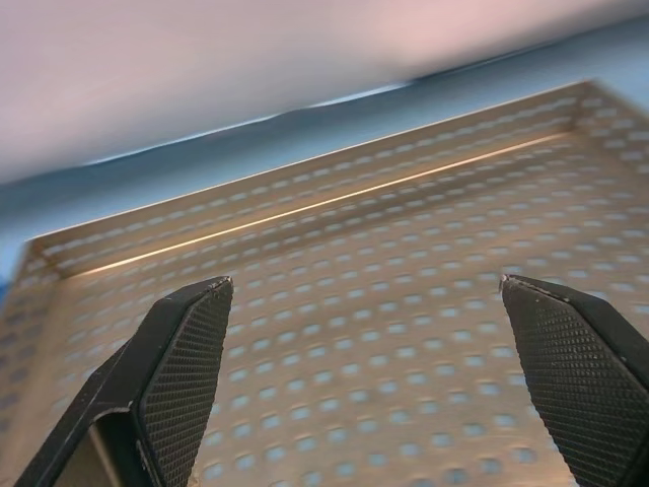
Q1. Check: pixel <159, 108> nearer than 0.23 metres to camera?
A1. no

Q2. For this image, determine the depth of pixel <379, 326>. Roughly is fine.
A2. around 0.22 metres

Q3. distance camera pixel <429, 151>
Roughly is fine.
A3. around 0.29 metres

